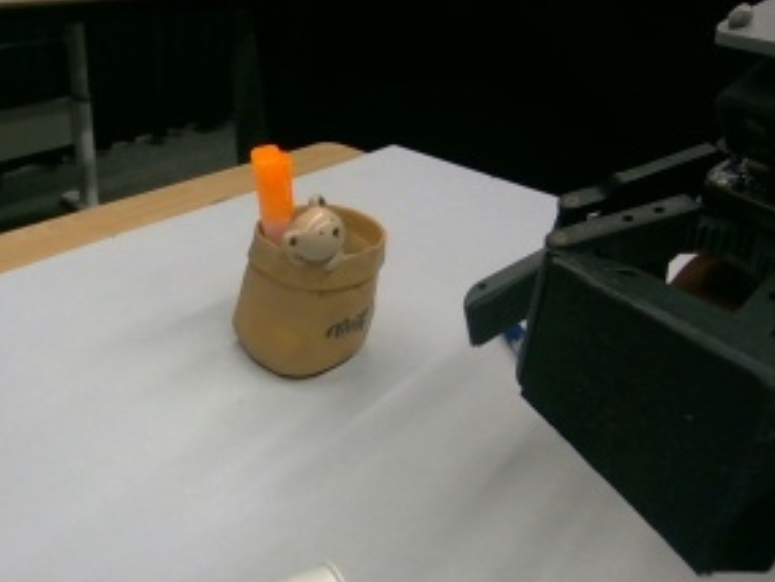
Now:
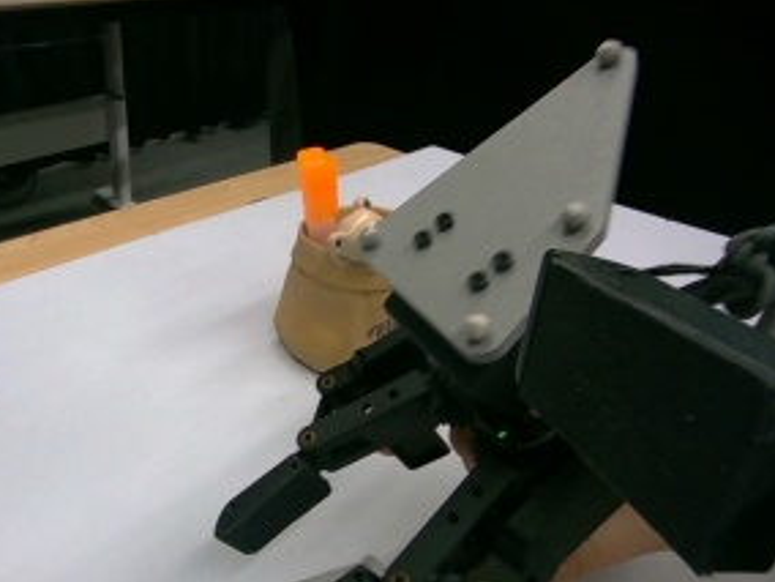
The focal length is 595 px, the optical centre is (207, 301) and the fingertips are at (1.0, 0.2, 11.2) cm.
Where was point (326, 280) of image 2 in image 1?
[282, 280]
